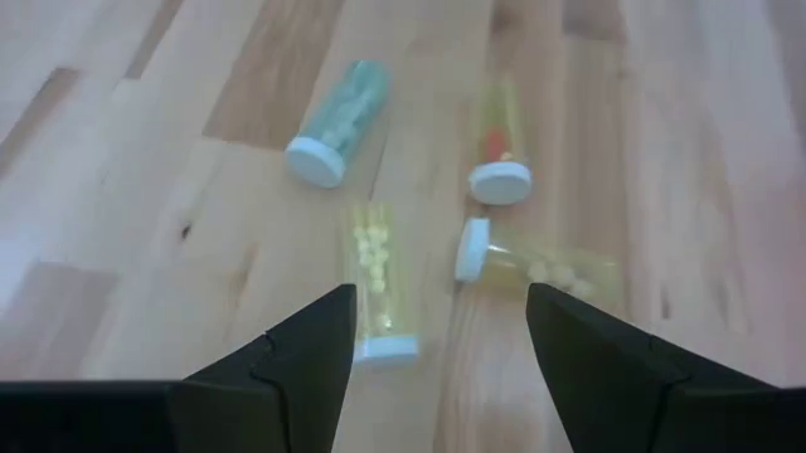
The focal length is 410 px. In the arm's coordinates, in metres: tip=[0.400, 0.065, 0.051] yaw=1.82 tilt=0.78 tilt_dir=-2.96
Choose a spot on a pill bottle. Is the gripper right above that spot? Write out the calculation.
Pill bottle: at (323, 146)
Spot straight below the gripper: (419, 337)
Error right in the picture ≈ -0.042 m
Error up in the picture ≈ 0.074 m
Picture right, in the arm's axes = (cos(yaw), sin(yaw)) = (cos(1.82), sin(1.82)) = (-0.247, 0.969)
Picture up, in the arm's axes = (-sin(yaw), cos(yaw)) = (-0.969, -0.247)
Move = error right * picture right + error up * picture up = -0.042 * (-0.247, 0.969) + 0.074 * (-0.969, -0.247) = (-0.061, -0.059) m
Goal = tip + move = (0.400, 0.065) + (-0.061, -0.059) = (0.339, 0.006) m
Length of the move = sqrt((-0.061)^2 + (-0.059)^2) = 0.085 m
Lined up (within 0.02 m)? 0.085 >= 0.02, so no
